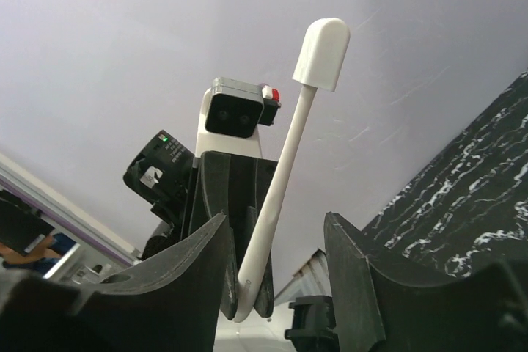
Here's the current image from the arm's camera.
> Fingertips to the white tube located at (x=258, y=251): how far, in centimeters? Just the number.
3.9
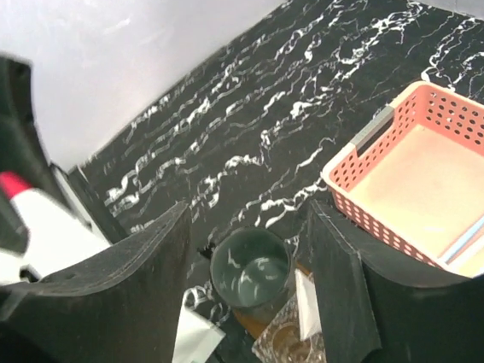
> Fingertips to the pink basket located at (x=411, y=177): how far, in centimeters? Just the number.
43.6
